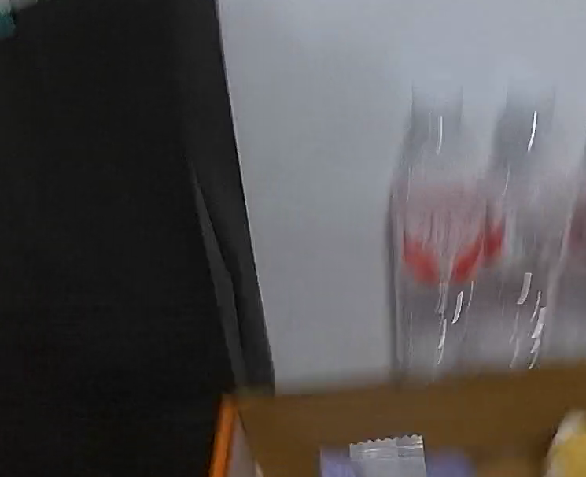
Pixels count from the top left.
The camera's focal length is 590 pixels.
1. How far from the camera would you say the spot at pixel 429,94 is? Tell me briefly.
I'd estimate 381 mm.
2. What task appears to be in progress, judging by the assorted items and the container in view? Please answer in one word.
Packing
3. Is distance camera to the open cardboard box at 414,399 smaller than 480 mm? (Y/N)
Y.
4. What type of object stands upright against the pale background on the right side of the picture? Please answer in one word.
Bottle
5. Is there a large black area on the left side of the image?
Yes, there is.
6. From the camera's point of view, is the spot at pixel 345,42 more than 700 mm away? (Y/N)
N.
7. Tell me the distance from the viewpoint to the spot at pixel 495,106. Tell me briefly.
Its depth is about 396 mm.
